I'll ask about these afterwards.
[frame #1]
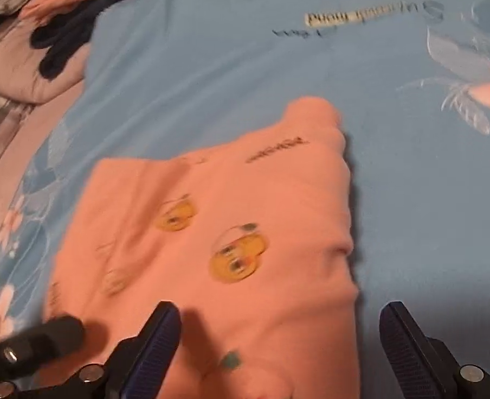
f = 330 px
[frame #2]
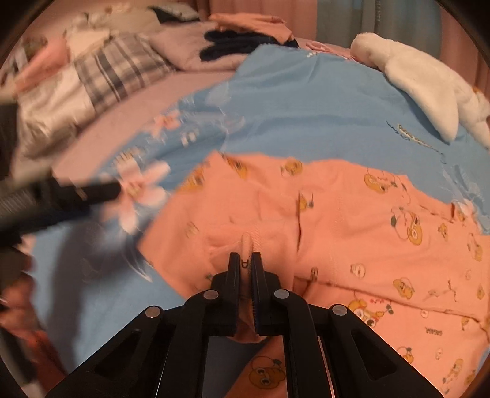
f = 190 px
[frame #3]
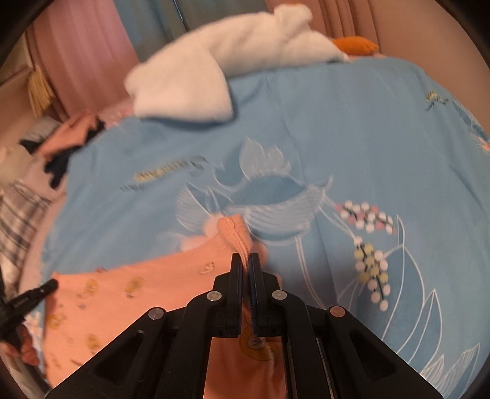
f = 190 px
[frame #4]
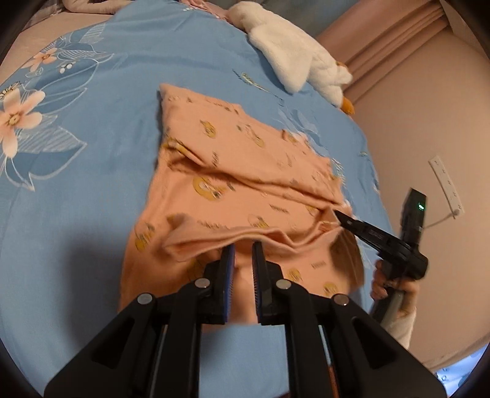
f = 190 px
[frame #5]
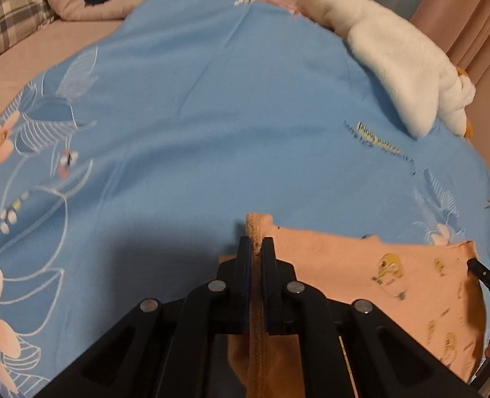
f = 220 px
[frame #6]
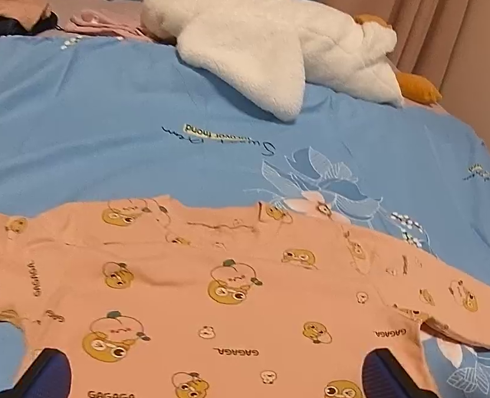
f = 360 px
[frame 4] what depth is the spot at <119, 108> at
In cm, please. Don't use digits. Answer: Sixteen centimetres.
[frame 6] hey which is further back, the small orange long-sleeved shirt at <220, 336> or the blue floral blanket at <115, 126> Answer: The blue floral blanket.
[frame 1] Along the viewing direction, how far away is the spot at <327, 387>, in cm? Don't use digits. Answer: Ten centimetres.
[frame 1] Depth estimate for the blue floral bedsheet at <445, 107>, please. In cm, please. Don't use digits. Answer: Eighteen centimetres.
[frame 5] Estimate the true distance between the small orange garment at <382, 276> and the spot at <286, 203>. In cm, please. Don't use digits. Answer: Eleven centimetres.
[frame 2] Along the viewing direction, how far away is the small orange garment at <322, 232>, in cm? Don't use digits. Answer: Fourteen centimetres.
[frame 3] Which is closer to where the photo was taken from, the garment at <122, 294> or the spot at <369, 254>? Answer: The spot at <369, 254>.
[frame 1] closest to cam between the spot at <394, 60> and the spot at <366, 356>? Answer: The spot at <366, 356>.
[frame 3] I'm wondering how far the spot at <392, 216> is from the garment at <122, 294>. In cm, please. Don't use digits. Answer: Thirty centimetres.
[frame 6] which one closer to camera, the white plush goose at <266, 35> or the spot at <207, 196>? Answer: The spot at <207, 196>.
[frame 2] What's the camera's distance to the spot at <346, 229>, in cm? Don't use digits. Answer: Fourteen centimetres.
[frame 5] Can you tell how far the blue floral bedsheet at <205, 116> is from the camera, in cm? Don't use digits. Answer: Nineteen centimetres.
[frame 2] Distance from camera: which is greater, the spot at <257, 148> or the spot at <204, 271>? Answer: The spot at <257, 148>.
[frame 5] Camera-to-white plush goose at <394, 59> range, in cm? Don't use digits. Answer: Twenty-eight centimetres.
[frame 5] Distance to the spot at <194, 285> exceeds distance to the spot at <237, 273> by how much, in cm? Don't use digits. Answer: Three centimetres.
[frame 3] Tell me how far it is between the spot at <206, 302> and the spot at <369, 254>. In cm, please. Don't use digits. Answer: Twelve centimetres.
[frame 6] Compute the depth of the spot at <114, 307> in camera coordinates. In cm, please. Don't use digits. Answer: Twenty-six centimetres.
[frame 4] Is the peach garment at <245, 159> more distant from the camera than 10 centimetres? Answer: Yes.
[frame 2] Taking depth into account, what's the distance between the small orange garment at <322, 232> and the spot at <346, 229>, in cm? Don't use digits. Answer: Two centimetres.
